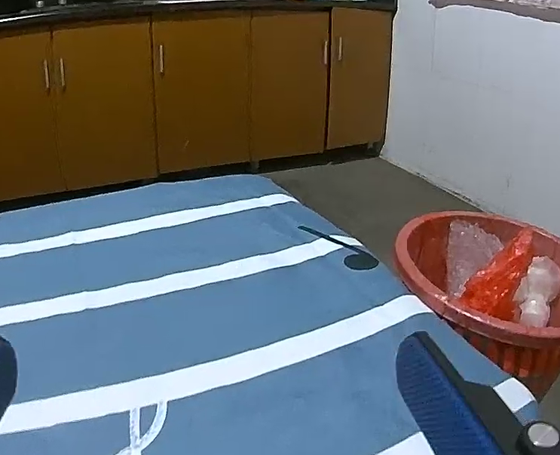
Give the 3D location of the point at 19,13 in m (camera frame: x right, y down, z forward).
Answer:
(-0.913, -0.776, 1.348)

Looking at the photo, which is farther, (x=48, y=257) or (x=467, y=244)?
(x=467, y=244)

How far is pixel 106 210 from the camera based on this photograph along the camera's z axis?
1.865ft

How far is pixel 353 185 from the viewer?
2009 mm

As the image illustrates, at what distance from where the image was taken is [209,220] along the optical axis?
0.56m

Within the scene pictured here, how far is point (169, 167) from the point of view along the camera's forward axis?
1847mm

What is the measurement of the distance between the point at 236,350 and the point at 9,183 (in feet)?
5.16

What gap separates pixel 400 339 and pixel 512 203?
156.1 centimetres

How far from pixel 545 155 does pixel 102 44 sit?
5.483ft

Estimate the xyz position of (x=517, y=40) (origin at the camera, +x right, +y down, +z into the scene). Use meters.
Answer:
(0.913, -0.673, 1.469)

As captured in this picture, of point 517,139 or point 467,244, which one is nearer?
point 467,244

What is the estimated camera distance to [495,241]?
1.800 feet

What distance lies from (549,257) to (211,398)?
494 mm

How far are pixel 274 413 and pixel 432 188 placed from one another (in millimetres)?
1880

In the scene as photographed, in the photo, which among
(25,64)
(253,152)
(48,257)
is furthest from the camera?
(253,152)

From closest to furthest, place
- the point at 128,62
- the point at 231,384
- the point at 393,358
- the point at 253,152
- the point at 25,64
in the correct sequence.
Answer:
the point at 231,384
the point at 393,358
the point at 25,64
the point at 128,62
the point at 253,152

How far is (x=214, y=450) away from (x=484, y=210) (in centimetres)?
180.5

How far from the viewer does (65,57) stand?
146.0 centimetres

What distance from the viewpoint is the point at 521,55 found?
1471mm

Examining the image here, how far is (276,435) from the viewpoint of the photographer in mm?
283

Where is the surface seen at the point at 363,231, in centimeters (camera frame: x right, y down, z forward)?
(30.0, 1.4, 164.1)

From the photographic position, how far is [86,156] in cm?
165.7

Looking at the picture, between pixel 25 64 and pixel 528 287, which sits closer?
pixel 528 287
